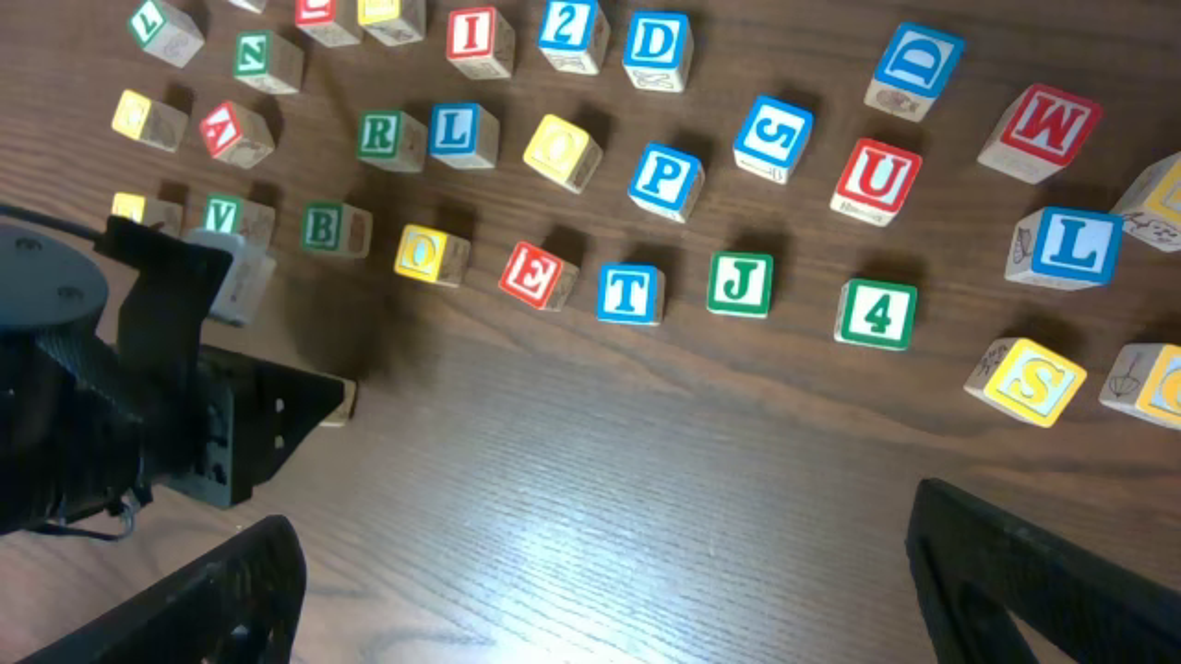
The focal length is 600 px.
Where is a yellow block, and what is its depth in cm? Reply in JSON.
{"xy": [425, 242], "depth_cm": 35.0}
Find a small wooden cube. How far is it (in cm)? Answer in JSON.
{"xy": [1026, 380], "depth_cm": 26.1}
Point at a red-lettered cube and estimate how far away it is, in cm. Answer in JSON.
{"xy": [875, 183], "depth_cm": 28.1}
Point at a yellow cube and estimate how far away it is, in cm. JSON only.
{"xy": [563, 154], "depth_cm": 32.8}
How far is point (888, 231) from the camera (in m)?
0.307
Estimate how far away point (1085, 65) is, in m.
0.284
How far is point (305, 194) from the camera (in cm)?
41.5
